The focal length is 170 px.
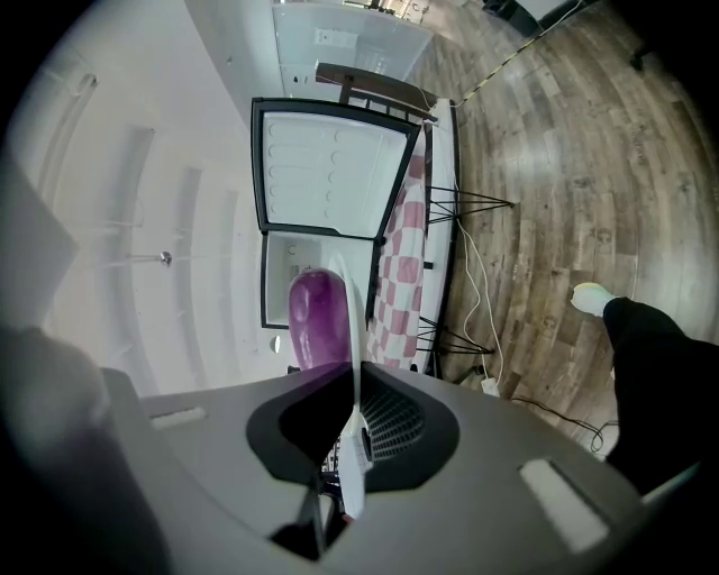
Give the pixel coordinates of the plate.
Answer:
(356,355)

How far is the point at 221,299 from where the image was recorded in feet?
10.216

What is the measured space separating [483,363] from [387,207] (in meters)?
1.118

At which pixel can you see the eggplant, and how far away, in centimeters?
[315, 319], 10.9 centimeters

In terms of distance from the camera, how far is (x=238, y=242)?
3.428 metres

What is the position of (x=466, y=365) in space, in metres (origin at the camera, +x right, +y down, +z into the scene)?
(0.766, 0.592, 1.033)

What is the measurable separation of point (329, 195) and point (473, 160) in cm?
130.2

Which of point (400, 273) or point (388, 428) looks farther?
point (400, 273)

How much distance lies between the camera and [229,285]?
3.346m

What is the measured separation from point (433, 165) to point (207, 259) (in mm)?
4253

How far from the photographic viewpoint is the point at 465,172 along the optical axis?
1.109 metres

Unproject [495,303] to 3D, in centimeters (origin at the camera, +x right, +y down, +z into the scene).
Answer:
(85.5, 12.9, 89.9)

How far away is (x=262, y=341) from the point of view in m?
3.515

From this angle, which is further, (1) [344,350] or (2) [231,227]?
(2) [231,227]

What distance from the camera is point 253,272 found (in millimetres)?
3722

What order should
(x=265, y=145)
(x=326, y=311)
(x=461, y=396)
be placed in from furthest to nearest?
(x=265, y=145), (x=326, y=311), (x=461, y=396)

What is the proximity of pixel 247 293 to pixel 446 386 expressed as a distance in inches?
175.40

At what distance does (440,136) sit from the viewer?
1281mm

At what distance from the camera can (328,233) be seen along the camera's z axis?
2.018 feet
